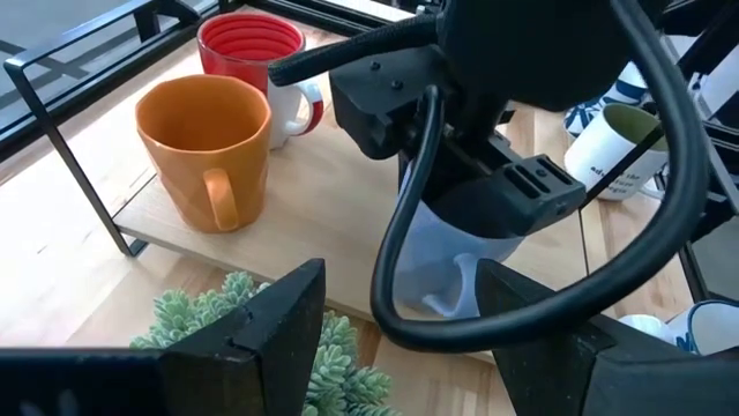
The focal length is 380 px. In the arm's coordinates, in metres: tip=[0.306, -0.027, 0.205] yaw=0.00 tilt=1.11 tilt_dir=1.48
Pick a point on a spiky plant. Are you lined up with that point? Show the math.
Spiky plant: at (337, 386)
Where the gripper would land if lowered vertically: (354, 396)
Error right in the picture ≈ -0.010 m
Error up in the picture ≈ 0.001 m
Picture right, in the arm's axes = (cos(yaw), sin(yaw)) = (cos(0.00), sin(0.00)) = (1.000, 0.000)
Picture up, in the arm's axes = (-sin(yaw), cos(yaw)) = (0.000, 1.000)
Move = error right × picture right + error up × picture up = -0.010 × (1.000, 0.000) + 0.001 × (0.000, 1.000) = (-0.010, 0.001) m
New position = tip + move = (0.306, -0.027) + (-0.010, 0.001) = (0.296, -0.026) m
Length of the move = √((-0.010)² + 0.001²) = 0.010 m
Lined up (within 0.02 m)? 0.010 < 0.02, so yes
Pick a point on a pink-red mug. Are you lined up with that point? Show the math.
Pink-red mug: at (245, 39)
Where the gripper would land if lowered vertically: (354, 396)
Error right in the picture ≈ -0.116 m
Error up in the picture ≈ 0.284 m
Picture right, in the arm's axes = (cos(yaw), sin(yaw)) = (cos(0.00), sin(0.00)) = (1.000, 0.000)
Picture up, in the arm's axes = (-sin(yaw), cos(yaw)) = (0.000, 1.000)
Move = error right × picture right + error up × picture up = -0.116 × (1.000, 0.000) + 0.284 × (0.000, 1.000) = (-0.116, 0.284) m
New position = tip + move = (0.306, -0.027) + (-0.116, 0.284) = (0.190, 0.257) m
Length of the move = √((-0.116)² + 0.284²) = 0.307 m
Lined up (within 0.02 m)? 0.307 ≥ 0.02, so no
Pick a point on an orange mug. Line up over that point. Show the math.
Orange mug: at (203, 116)
Where the gripper would land if lowered vertically: (354, 396)
Error right in the picture ≈ -0.127 m
Error up in the picture ≈ 0.189 m
Picture right, in the arm's axes = (cos(yaw), sin(yaw)) = (cos(0.00), sin(0.00)) = (1.000, 0.000)
Picture up, in the arm's axes = (-sin(yaw), cos(yaw)) = (0.000, 1.000)
Move = error right × picture right + error up × picture up = -0.127 × (1.000, 0.000) + 0.189 × (0.000, 1.000) = (-0.127, 0.189) m
New position = tip + move = (0.306, -0.027) + (-0.127, 0.189) = (0.179, 0.162) m
Length of the move = √((-0.127)² + 0.189²) = 0.228 m
Already lined up (within 0.02 m)? 0.228 ≥ 0.02, so no
